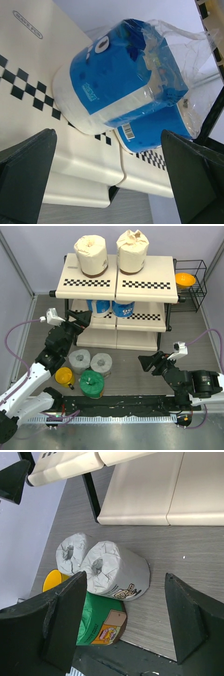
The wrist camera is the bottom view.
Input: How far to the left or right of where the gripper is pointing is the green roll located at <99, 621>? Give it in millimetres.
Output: 49 to the left
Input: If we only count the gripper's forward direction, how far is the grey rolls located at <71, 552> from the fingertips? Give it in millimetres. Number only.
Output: 208
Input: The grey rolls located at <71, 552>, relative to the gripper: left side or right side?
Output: left
